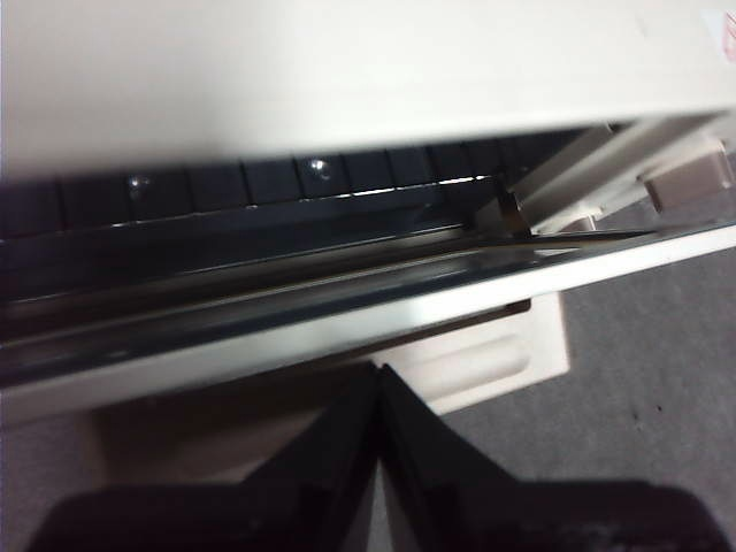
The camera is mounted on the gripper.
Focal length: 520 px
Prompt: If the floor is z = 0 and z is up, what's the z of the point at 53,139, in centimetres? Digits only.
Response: 21

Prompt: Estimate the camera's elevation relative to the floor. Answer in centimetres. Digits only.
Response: 31

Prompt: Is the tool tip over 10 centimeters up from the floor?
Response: yes

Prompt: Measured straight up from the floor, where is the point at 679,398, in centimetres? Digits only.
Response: 0

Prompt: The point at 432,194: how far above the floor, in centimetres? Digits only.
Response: 9

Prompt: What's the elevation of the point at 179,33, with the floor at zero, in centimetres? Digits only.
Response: 22

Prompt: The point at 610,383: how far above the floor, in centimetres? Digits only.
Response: 0

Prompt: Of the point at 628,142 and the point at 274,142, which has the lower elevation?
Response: point at 628,142

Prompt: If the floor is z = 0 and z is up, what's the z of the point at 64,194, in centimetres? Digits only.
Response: 9

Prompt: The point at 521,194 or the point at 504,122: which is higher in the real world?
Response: point at 504,122

